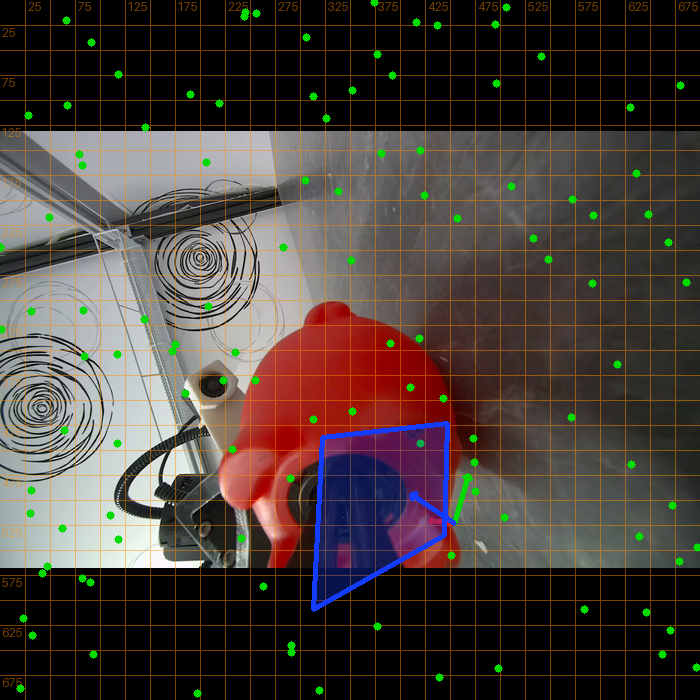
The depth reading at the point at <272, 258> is 65.7 centimeters.
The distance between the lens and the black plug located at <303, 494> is 8.6 centimeters.
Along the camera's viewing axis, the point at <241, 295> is 64.6 centimeters out.
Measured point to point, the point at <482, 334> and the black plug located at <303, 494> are 8.3 centimeters apart.
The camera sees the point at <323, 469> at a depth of 8.6 centimeters.
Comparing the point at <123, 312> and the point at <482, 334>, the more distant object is the point at <123, 312>.
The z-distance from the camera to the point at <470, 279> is 8.5 centimeters.
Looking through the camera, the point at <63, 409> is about 57.5 centimeters away.
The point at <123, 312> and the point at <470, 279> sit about 76.8 centimeters from each other.
